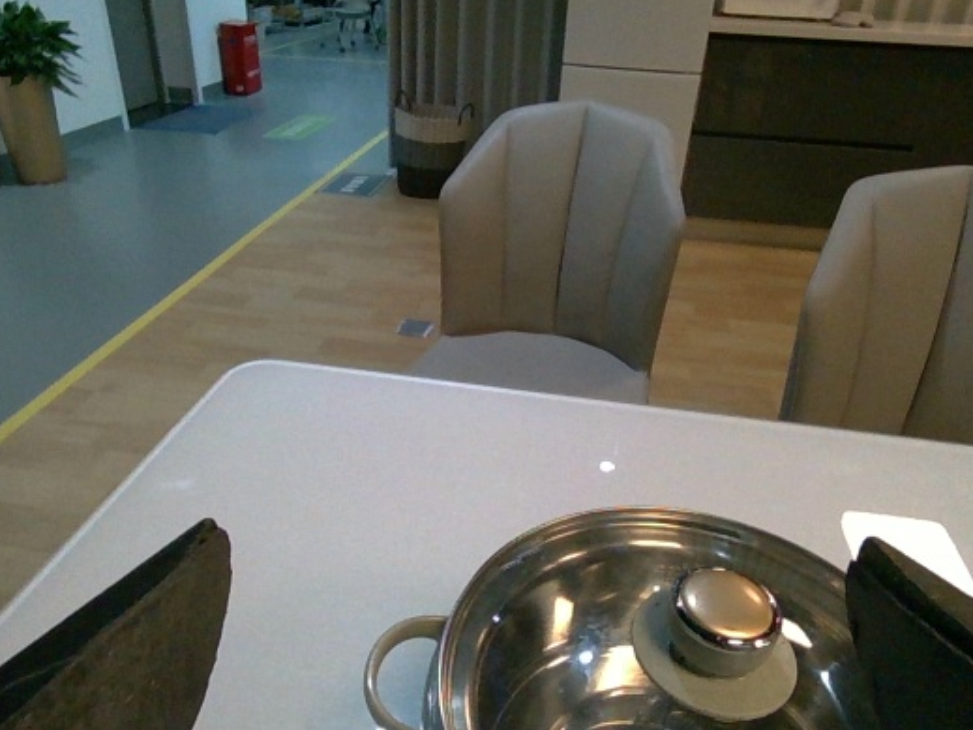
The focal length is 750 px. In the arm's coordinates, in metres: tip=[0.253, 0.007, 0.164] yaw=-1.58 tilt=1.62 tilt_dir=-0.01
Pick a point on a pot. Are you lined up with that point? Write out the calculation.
Pot: at (510, 685)
Going straight down, the gripper lands: below the picture
Offset right in the picture ~ 0.021 m
Offset up in the picture ~ 0.192 m
Picture right, in the arm's axes = (cos(yaw), sin(yaw)) = (cos(-1.58), sin(-1.58)) = (-0.009, -1.000)
Picture up, in the arm's axes = (-sin(yaw), cos(yaw)) = (1.000, -0.009)
Move = offset right * picture right + offset up * picture up = 0.021 * (-0.009, -1.000) + 0.192 * (1.000, -0.009) = (0.192, -0.023) m
New position = tip + move = (0.253, 0.007) + (0.192, -0.023) = (0.445, -0.016) m
Length of the move = sqrt(0.192**2 + (-0.023)**2) = 0.193 m
Lined up (within 0.02 m)? 0.193 >= 0.02, so no
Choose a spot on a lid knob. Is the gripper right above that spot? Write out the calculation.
Lid knob: at (722, 612)
Going straight down, the gripper lands: below the picture
Offset right in the picture ~ 0.100 m
Offset up in the picture ~ 0.149 m
Picture right, in the arm's axes = (cos(yaw), sin(yaw)) = (cos(-1.58), sin(-1.58)) = (-0.009, -1.000)
Picture up, in the arm's axes = (-sin(yaw), cos(yaw)) = (1.000, -0.009)
Move = offset right * picture right + offset up * picture up = 0.100 * (-0.009, -1.000) + 0.149 * (1.000, -0.009) = (0.148, -0.101) m
New position = tip + move = (0.253, 0.007) + (0.148, -0.101) = (0.401, -0.094) m
Length of the move = sqrt(0.148**2 + (-0.101)**2) = 0.179 m
Lined up (within 0.02 m)? 0.179 >= 0.02, so no
